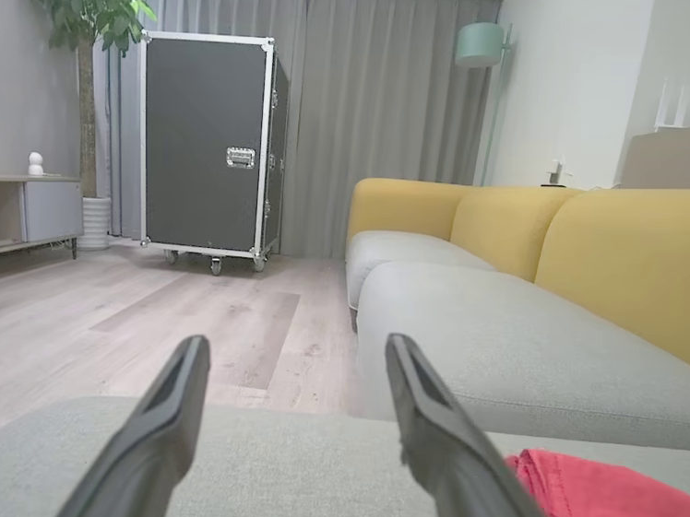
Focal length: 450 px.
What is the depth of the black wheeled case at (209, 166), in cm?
239.3
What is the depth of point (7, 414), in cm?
106.4
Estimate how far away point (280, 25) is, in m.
3.325
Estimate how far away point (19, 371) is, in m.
1.289
